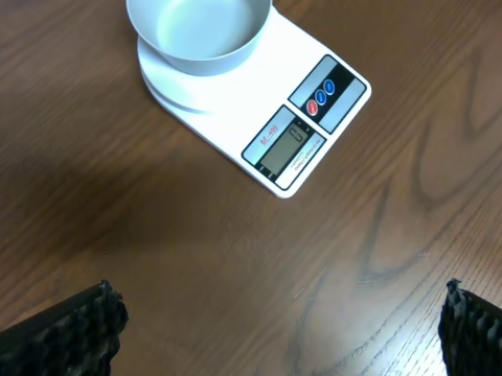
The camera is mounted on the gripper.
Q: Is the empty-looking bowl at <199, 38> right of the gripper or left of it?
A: Left
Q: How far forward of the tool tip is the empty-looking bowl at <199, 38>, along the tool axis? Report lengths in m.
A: 0.282 metres
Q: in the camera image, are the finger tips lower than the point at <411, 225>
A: Yes
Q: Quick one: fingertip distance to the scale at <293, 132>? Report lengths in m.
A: 0.251 metres
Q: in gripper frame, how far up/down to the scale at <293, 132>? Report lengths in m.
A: 0.024 metres down
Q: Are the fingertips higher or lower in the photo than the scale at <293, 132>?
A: Lower
